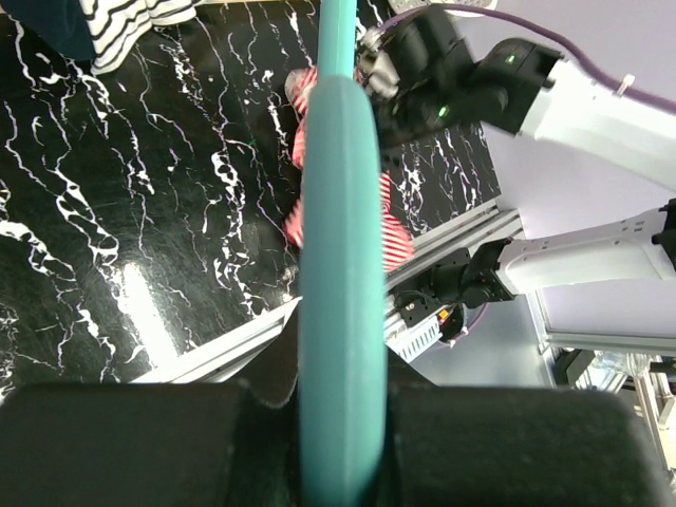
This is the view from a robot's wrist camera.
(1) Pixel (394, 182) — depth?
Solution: 66.4 cm.
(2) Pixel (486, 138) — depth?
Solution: 84.5 cm.
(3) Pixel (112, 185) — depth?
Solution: 41.8 cm.
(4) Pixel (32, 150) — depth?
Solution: 38.0 cm.
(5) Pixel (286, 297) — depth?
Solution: 52.7 cm.
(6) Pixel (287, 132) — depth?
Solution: 55.2 cm.
